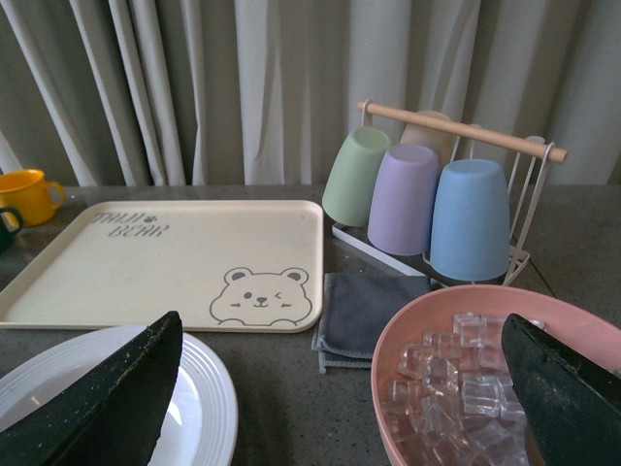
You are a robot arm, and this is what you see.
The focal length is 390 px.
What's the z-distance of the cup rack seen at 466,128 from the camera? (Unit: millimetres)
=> 409
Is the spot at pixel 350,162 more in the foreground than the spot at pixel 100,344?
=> No
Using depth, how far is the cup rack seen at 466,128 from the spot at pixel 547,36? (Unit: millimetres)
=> 284
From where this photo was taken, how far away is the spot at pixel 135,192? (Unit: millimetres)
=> 684
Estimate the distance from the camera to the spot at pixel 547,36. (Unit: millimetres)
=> 550
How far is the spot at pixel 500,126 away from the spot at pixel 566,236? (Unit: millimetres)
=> 195
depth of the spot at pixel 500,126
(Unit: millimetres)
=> 605
